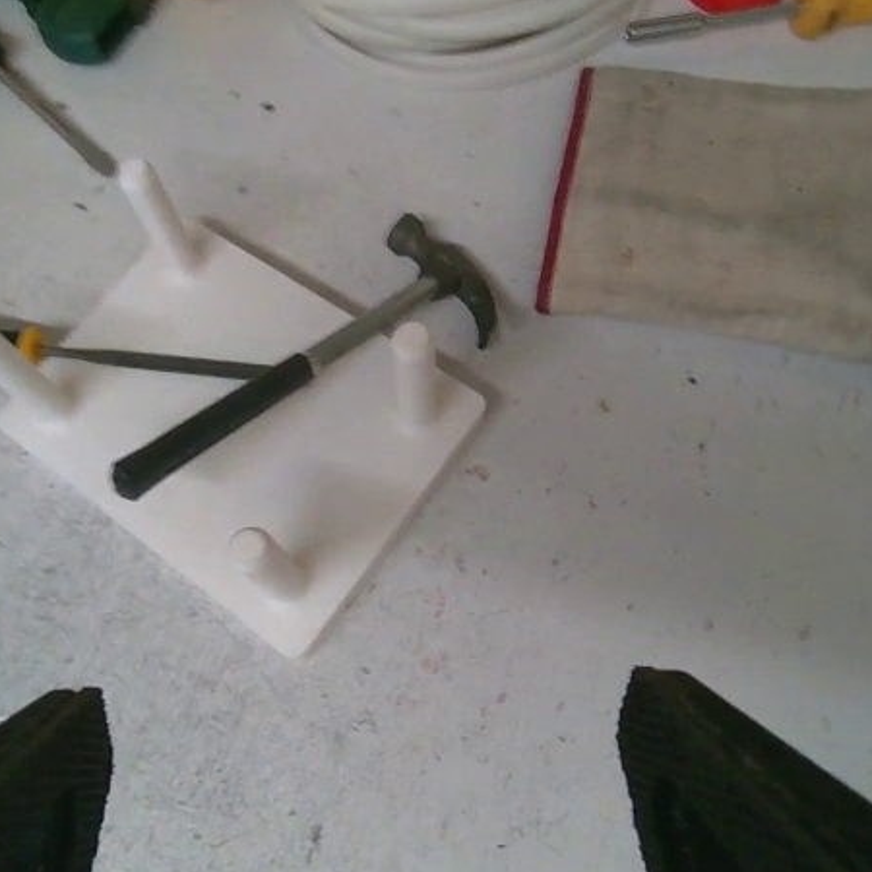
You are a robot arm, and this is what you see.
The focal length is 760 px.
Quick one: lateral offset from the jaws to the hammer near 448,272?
37 millimetres to the right

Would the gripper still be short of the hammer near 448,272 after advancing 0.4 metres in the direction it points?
No

